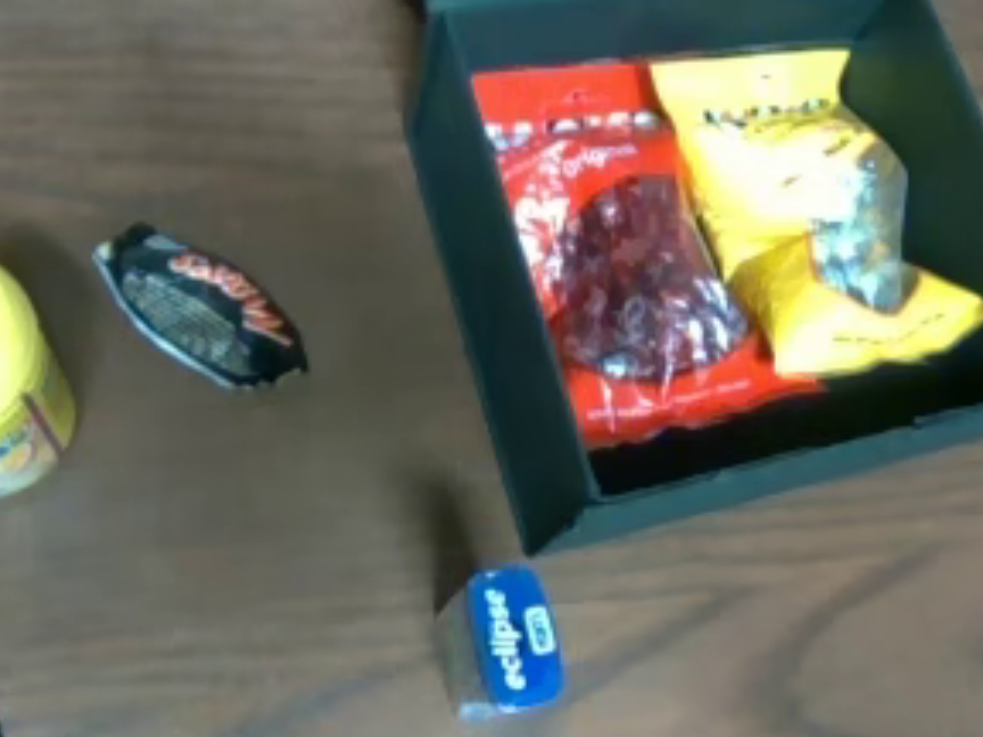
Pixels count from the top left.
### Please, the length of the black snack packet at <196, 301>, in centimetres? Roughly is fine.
8 centimetres

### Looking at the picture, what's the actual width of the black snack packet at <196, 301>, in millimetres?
39 millimetres

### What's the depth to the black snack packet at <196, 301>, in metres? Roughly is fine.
0.39 metres

